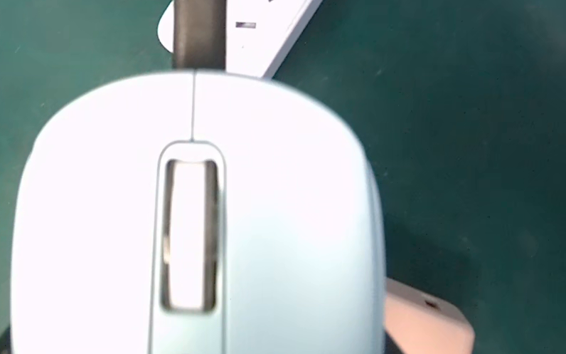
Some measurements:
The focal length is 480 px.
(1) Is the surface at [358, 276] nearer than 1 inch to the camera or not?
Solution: Nope.
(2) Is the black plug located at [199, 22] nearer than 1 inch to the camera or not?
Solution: Nope.
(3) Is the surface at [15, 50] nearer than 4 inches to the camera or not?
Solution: Nope.
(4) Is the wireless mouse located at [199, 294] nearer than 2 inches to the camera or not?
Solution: Nope.
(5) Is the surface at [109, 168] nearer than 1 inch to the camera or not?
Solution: Nope.
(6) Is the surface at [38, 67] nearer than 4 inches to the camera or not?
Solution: Nope.
